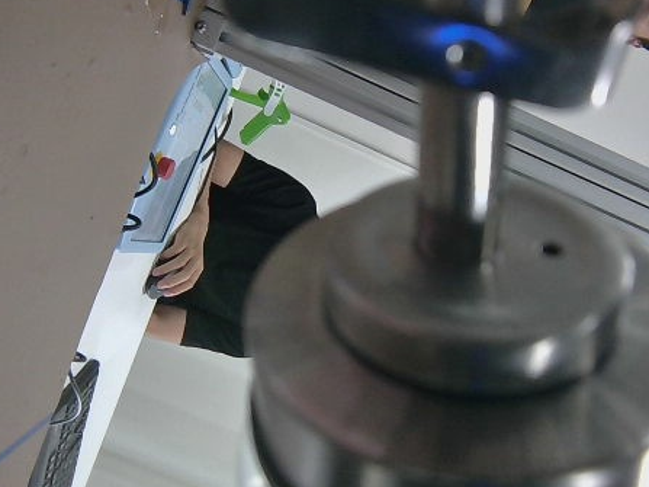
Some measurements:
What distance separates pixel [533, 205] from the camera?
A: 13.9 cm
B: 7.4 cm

A

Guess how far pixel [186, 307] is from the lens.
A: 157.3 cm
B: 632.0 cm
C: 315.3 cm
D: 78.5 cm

A

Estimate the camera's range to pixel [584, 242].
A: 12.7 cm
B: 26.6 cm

A

